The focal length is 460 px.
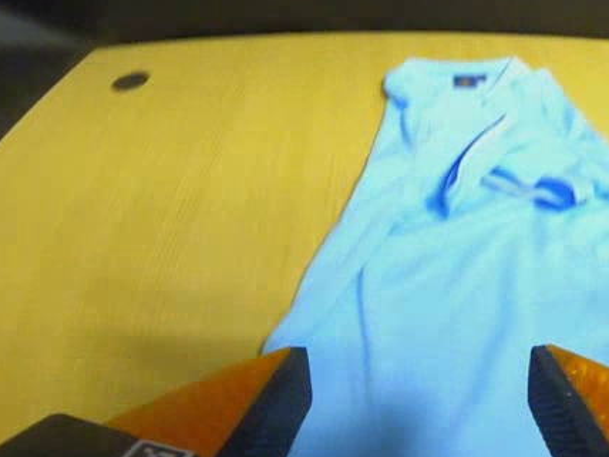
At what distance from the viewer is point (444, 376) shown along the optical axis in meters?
0.237

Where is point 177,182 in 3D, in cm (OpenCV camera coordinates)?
(-11.1, -4.0, 38.6)

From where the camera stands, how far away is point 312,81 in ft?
1.615

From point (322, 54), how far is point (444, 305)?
40.8 centimetres

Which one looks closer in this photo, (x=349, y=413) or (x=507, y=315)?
(x=349, y=413)

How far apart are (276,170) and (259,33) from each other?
328 mm

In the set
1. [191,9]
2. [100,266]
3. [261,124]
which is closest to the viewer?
[100,266]

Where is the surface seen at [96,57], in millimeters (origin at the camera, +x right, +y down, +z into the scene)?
(-340, -268, 613)

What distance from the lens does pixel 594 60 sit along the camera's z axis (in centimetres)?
48.9

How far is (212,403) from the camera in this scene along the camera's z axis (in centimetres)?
11.5

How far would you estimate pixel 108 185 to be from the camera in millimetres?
391

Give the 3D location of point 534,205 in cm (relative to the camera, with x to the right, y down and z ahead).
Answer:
(16.9, -1.6, 31.2)

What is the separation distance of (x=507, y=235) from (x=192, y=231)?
0.228 meters

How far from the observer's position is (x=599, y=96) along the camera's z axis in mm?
424

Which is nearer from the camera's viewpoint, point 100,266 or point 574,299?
point 574,299

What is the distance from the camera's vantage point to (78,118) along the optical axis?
48.6cm

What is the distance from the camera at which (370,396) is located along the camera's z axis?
0.236 metres

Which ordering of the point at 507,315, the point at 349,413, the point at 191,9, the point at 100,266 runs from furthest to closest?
the point at 191,9
the point at 100,266
the point at 507,315
the point at 349,413

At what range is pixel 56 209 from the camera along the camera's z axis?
0.372 metres

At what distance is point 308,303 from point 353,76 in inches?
13.00

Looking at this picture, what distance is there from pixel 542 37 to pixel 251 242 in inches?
21.33

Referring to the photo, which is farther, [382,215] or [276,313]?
[382,215]

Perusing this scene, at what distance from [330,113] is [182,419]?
388 mm
